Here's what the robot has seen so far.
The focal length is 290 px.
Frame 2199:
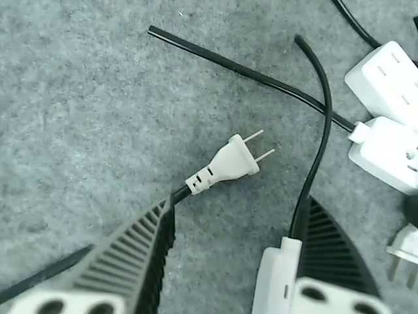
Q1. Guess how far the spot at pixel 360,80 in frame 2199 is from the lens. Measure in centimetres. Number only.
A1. 17.3

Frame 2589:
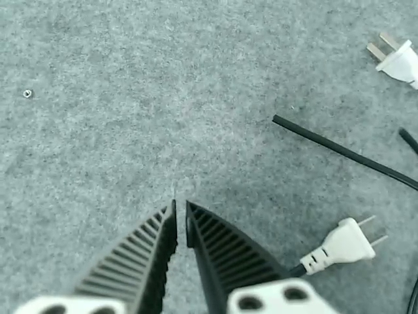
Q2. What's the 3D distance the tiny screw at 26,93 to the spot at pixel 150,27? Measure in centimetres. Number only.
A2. 9.6

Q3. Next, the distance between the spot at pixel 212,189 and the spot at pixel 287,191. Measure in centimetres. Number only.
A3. 4.7

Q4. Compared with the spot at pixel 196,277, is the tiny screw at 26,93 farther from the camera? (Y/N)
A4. Y

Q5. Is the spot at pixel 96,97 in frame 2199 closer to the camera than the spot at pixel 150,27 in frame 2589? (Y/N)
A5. Y

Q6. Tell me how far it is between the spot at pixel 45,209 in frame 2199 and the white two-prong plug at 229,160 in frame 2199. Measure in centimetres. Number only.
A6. 10.0

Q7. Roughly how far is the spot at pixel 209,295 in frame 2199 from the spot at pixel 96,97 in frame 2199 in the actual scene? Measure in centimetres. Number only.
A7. 12.6

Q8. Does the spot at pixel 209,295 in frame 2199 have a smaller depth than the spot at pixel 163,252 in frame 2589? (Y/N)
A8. N

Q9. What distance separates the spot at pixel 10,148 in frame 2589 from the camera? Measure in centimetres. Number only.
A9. 18.5

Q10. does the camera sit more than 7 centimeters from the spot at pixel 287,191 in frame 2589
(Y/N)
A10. Y

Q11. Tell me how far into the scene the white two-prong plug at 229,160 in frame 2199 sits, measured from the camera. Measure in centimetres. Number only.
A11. 16.0

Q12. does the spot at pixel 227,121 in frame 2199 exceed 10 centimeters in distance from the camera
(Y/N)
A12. Y

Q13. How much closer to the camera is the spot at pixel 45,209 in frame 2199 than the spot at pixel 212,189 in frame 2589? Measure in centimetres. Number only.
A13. 2.8

